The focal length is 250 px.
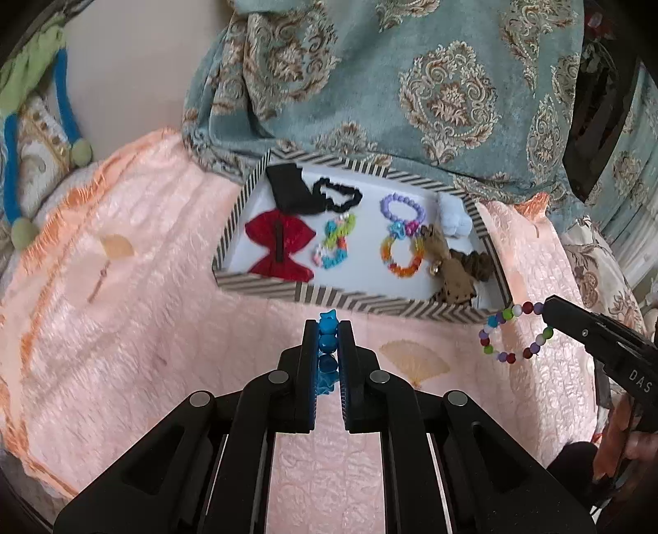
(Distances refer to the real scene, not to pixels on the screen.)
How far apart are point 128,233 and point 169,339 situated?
0.177 meters

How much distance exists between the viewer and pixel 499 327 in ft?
0.844

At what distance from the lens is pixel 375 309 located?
0.771ft

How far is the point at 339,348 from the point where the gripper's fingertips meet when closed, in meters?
0.031

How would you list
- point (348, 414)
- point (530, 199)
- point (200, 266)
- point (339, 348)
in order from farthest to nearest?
1. point (530, 199)
2. point (200, 266)
3. point (339, 348)
4. point (348, 414)

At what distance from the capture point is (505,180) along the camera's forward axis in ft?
1.398

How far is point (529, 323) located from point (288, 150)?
42.7 cm

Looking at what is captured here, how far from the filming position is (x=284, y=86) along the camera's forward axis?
13.69 inches

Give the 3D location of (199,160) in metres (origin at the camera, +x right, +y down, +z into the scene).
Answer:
(-0.201, -0.173, 0.343)

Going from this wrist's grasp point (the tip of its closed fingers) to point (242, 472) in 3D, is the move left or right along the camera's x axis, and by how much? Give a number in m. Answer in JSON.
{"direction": "left", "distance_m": 0.019}

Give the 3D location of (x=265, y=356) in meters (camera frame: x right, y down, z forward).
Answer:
(-0.051, 0.074, 0.202)

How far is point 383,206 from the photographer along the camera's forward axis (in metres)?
0.344

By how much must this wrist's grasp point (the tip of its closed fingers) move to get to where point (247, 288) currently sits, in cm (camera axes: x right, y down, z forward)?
(-7.1, -1.7, 9.4)

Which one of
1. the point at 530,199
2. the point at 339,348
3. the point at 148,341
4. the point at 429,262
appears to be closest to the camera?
the point at 339,348

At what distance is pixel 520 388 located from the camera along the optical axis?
0.196 m

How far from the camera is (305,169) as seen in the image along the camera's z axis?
0.363 m

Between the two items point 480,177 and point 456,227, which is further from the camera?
point 480,177

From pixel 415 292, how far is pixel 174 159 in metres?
0.430

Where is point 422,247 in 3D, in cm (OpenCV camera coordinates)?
(12.1, -2.8, 30.3)

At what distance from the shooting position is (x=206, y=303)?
22.1cm

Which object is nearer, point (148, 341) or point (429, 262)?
point (148, 341)

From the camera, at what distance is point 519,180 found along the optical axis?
0.431 meters

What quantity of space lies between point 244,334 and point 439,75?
0.504m

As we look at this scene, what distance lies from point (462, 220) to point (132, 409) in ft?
1.411

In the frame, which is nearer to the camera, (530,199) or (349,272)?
(349,272)

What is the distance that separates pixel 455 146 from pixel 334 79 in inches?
9.93

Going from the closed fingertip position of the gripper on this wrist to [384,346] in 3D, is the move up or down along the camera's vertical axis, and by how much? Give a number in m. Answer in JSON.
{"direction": "down", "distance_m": 0.039}
